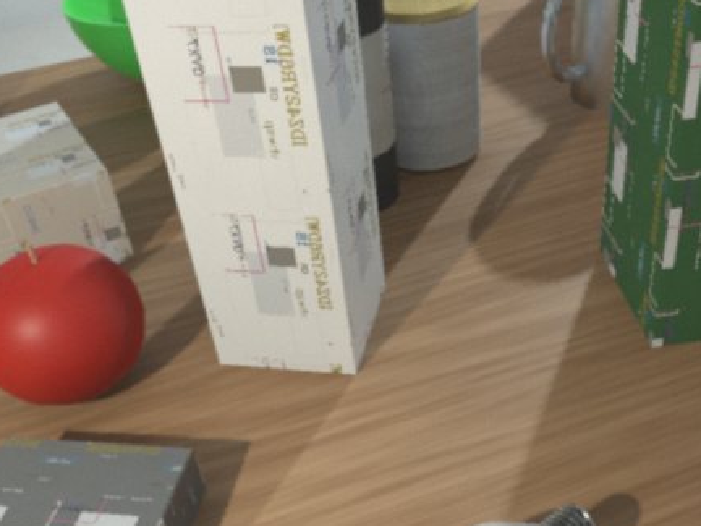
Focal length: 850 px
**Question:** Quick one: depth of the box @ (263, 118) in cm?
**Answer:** 34.8 cm, roughly.

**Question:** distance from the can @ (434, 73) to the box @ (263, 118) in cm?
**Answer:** 21.4 cm or so.

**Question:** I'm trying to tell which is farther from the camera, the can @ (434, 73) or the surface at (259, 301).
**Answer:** The can @ (434, 73).

